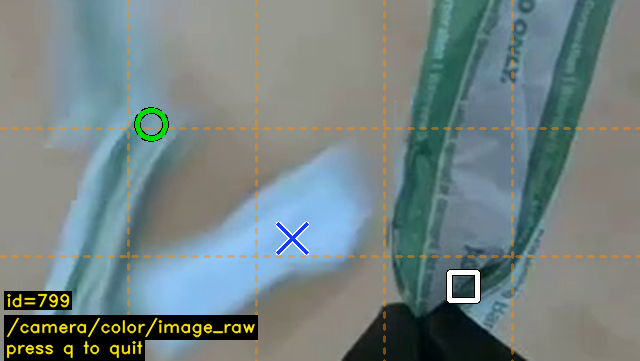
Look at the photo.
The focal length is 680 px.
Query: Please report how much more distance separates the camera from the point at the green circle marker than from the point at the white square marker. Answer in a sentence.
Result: It's 11.3 cm deeper.
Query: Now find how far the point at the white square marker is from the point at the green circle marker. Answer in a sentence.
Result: I'd say 13.9 cm.
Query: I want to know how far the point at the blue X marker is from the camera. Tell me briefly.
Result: 21.0 cm or so.
